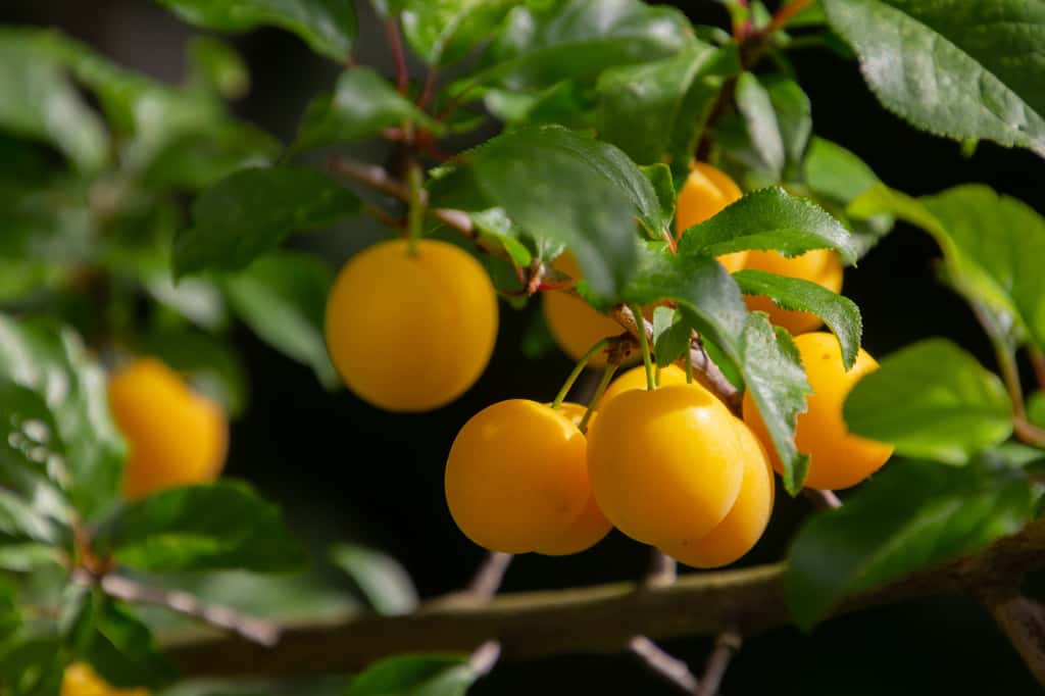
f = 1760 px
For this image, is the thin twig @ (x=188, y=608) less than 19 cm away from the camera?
No.
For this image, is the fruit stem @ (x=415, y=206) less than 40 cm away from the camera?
Yes.
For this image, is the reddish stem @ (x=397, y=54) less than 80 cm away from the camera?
Yes.
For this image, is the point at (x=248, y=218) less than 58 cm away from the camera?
Yes.
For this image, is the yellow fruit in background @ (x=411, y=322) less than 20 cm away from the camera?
No.
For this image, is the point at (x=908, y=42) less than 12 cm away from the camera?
No.
